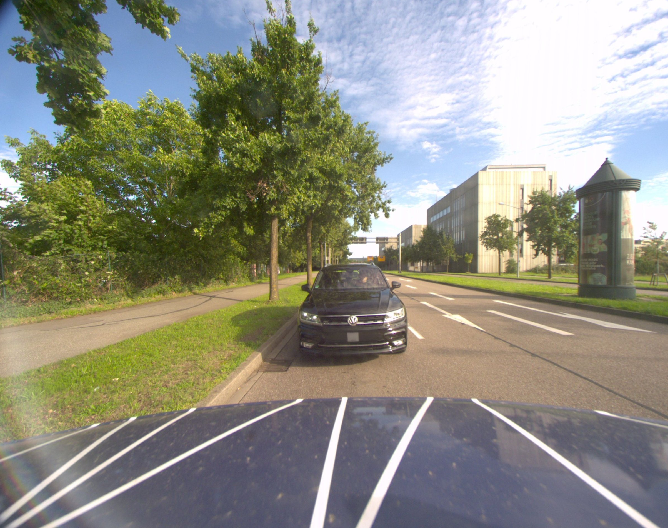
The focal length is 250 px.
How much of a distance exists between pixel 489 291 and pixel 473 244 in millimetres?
52788

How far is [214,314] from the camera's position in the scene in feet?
27.8

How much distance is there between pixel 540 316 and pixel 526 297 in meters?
3.68

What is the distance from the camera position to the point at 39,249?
30.7 feet

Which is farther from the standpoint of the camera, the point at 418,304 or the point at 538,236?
the point at 538,236

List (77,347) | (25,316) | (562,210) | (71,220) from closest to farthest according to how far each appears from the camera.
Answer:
(77,347) < (25,316) < (71,220) < (562,210)

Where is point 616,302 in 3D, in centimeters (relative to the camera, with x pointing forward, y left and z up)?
(862, -1018, -139)

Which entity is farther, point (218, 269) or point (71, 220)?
point (218, 269)

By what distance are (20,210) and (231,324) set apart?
7535mm

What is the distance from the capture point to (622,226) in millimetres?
8654

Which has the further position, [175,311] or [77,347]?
[175,311]

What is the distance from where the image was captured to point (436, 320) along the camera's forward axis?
7438 millimetres

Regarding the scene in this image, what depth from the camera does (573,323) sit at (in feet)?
21.3

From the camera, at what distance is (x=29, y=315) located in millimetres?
6637

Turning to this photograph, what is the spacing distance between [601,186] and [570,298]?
4.42 meters

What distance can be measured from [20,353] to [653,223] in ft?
108

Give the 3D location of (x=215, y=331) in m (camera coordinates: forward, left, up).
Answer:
(6.42, 2.94, -1.71)

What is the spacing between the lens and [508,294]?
11.8 metres

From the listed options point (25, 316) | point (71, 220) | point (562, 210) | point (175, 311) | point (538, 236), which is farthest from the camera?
point (538, 236)

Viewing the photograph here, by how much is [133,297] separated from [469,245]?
2609 inches

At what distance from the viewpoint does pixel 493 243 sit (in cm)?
3812

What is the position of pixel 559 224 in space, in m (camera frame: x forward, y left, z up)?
(25.84, -23.92, 4.20)

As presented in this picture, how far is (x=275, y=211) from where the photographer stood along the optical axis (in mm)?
10024
